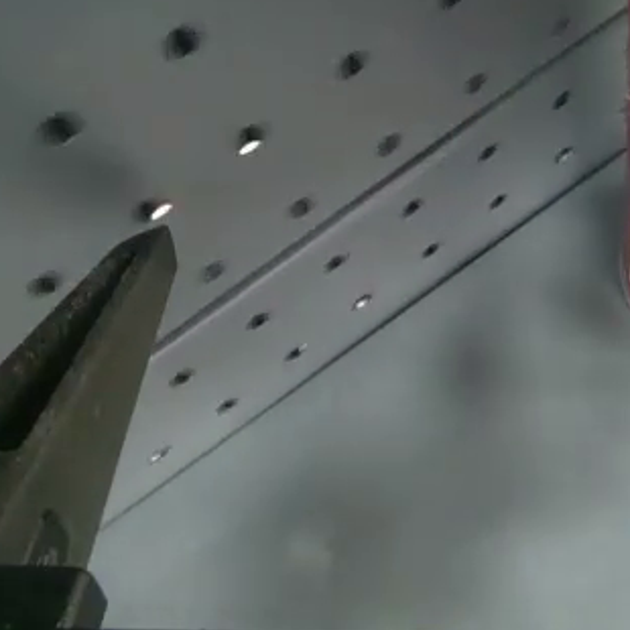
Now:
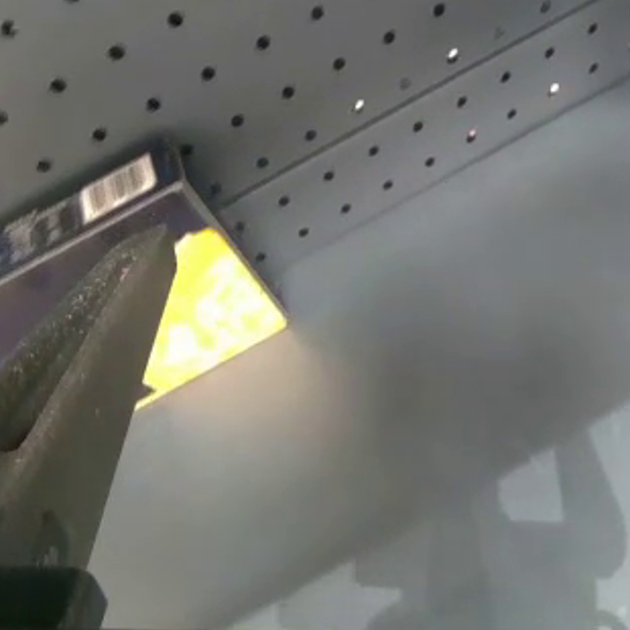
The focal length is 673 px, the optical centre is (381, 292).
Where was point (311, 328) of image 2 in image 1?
out of view
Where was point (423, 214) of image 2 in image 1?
[235, 481]
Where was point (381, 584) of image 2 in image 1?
out of view
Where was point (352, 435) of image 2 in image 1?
out of view
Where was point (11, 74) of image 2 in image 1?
out of view
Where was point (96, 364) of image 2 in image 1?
on the gripper
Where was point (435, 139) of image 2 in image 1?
[231, 369]
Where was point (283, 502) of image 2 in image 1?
out of view
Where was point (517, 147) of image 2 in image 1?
[386, 336]
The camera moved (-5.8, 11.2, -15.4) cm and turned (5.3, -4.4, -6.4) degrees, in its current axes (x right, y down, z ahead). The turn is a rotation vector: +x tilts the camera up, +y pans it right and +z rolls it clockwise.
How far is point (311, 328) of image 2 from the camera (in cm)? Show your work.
Same point in image 1: out of view, so can't triangulate
Depth by eye ≈ 33.2 cm
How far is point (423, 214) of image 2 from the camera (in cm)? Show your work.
Same point in image 1: (235, 481)
Lens distortion: small
With the camera's turn undone = (235, 481) rotated by (-5.3, 4.4, 6.4) degrees = (261, 532)
Parallax in y = 532 - 214 = 318 px
Pixels from centre = 532 - 292 = 240 px
Depth = (focal length × move down - pixels from centre × move ahead) / parallax = (673 × 11.2 - 240 × (-15.4)) / 318 = (7537.6 - (-3696)) / 318 = 11233.6 / 318 = 35.3 cm
